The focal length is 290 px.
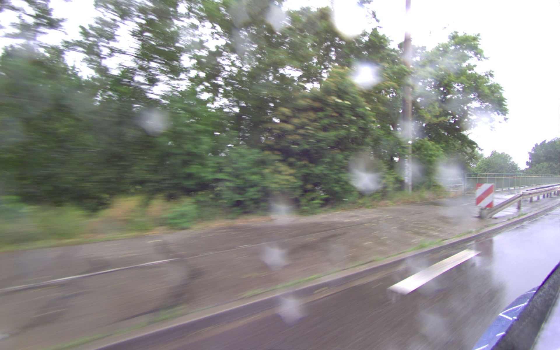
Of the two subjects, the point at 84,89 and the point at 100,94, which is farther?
the point at 84,89

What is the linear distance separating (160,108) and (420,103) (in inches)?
683

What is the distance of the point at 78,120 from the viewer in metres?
6.85

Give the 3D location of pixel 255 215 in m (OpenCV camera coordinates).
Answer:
(-0.61, 1.20, 8.28)

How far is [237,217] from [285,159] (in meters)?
2.67

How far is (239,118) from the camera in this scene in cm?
1196

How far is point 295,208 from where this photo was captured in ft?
35.2

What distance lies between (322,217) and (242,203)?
240 centimetres

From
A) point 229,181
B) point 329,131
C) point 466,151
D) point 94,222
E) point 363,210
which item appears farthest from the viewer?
point 466,151

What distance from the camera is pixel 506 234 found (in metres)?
8.88

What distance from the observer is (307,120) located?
887 cm

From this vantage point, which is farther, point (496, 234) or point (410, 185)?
point (410, 185)

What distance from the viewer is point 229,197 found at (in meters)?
7.74

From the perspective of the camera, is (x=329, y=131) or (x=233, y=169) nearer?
(x=233, y=169)

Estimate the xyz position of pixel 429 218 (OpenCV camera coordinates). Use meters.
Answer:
(4.64, 1.35, 8.76)

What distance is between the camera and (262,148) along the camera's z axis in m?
9.42

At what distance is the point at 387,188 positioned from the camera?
12.3 metres

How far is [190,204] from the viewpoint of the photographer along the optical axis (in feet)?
24.0

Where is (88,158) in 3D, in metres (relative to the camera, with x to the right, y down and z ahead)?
(-4.69, -0.31, 7.23)

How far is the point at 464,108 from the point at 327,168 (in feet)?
45.1

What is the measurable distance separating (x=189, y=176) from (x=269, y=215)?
8.26ft

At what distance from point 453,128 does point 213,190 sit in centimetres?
1723

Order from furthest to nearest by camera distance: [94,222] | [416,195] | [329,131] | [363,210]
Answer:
[416,195] → [363,210] → [329,131] → [94,222]
